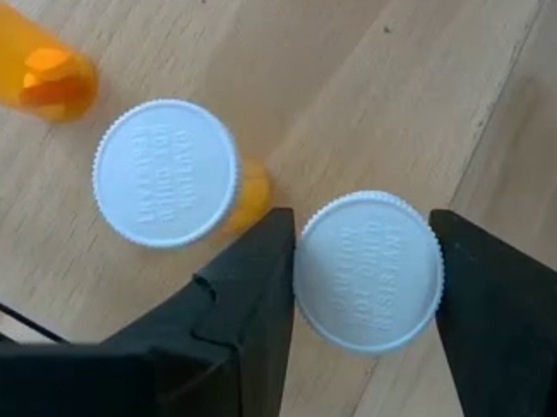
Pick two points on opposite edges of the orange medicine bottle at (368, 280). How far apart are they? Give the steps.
Actual size ≈ 2.7 cm
Edges: (368, 191), (368, 354)
Apparent size = 354 - 191 = 163 px
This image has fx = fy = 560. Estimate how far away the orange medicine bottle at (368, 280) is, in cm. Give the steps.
Distance from the camera = focal length * actual size / apparent size = 560 * 2.7 / 163 = 9.3 cm
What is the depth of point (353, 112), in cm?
16.0
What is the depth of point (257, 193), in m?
0.150
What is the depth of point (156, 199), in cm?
9.8
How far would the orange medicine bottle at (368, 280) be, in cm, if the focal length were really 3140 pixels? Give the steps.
Distance from the camera = focal length * actual size / apparent size = 3140 * 2.7 / 163 = 52.0 cm
